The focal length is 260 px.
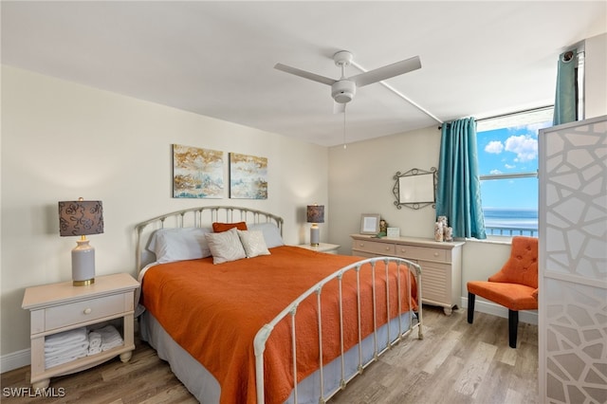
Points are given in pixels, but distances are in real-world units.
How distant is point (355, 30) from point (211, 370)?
2.29 m

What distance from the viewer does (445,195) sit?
3.66 m

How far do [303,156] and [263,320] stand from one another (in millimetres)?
3597

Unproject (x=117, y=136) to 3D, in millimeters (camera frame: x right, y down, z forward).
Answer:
(-1946, -688, 2750)

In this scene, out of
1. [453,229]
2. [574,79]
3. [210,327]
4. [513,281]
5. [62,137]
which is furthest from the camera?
[453,229]

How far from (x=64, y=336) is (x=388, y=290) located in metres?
2.64

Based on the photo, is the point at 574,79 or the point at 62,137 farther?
the point at 62,137

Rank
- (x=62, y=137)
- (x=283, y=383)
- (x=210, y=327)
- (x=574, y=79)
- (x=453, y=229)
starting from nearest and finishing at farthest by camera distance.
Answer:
1. (x=283, y=383)
2. (x=210, y=327)
3. (x=574, y=79)
4. (x=62, y=137)
5. (x=453, y=229)

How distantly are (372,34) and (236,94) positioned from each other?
1508 millimetres

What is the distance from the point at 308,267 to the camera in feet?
8.43

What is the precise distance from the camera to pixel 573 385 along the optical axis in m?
1.55

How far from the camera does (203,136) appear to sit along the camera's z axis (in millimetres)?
3408

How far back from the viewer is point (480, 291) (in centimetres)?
286

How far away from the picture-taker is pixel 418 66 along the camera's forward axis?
163 cm

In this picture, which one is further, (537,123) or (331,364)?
(537,123)

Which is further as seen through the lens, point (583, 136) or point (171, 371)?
point (171, 371)

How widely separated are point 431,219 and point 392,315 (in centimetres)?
202

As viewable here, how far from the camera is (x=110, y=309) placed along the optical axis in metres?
2.20

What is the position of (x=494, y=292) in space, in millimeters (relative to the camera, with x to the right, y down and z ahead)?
(1959, 928, 2699)

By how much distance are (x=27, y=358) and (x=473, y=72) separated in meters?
4.57

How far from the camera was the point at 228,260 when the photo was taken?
9.38 feet

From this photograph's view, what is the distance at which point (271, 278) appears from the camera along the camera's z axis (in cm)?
223

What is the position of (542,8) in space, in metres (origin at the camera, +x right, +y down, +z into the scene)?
(1.41, -1.14, 1.55)
